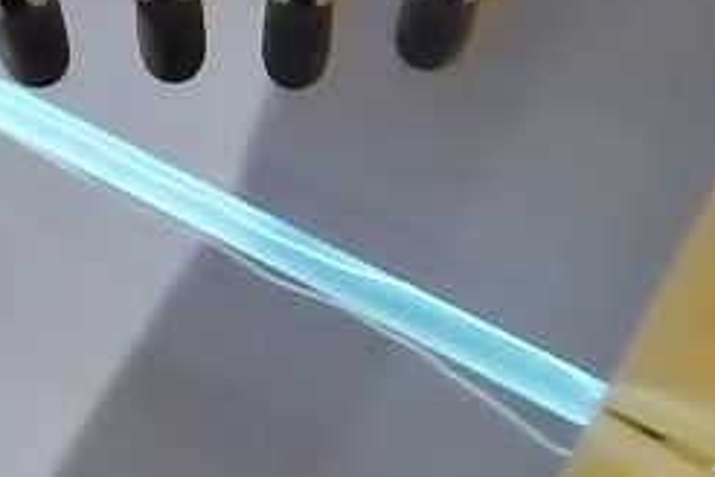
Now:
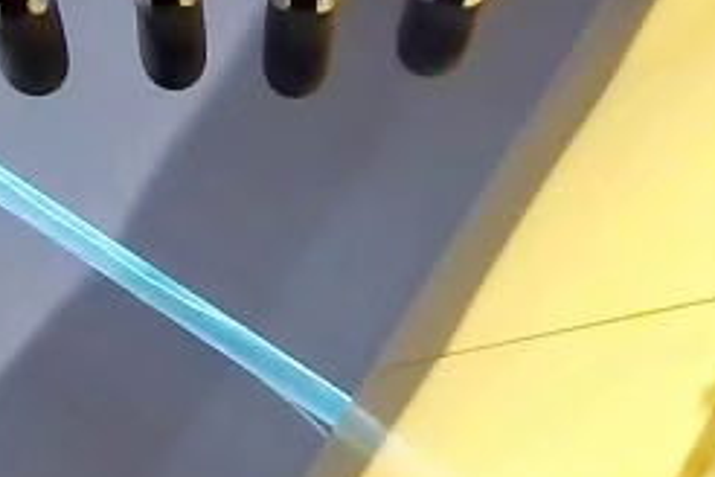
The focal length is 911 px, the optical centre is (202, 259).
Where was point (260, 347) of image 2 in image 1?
[439, 313]
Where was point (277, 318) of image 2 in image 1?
[459, 272]
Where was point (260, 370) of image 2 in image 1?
[442, 344]
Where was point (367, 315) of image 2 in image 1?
[588, 253]
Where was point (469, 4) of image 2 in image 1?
on the gripper
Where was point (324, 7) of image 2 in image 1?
on the gripper
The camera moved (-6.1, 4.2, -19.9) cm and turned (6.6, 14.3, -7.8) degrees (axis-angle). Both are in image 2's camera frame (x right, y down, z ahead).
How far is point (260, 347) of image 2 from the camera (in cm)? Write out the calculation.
Match in image 1: (439, 313)
Lens distortion: small
With the camera's turn undone = (439, 313) rotated by (-6.6, -14.3, 7.8) degrees = (192, 432)
Shift in y = 432 - 347 = 85 px
Pixels from centre = 432 - 259 = 173 px
Depth = (focal length * move down - pixels from centre * move ahead) / shift = (911 * 4.2 - 173 * (-19.9)) / 85 = (3826.2 - (-3442.7)) / 85 = 7268.9 / 85 = 85.5 cm
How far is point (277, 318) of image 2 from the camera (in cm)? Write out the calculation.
Match in image 1: (459, 272)
Lens distortion: small
With the camera's turn undone = (459, 272) rotated by (-6.6, -14.3, 7.8) degrees = (216, 394)
Shift in y = 394 - 318 = 76 px
Pixels from centre = 394 - 259 = 135 px
Depth = (focal length * move down - pixels from centre * move ahead) / shift = (911 * 4.2 - 135 * (-19.9)) / 76 = (3826.2 - (-2686.5)) / 76 = 6512.7 / 76 = 85.7 cm
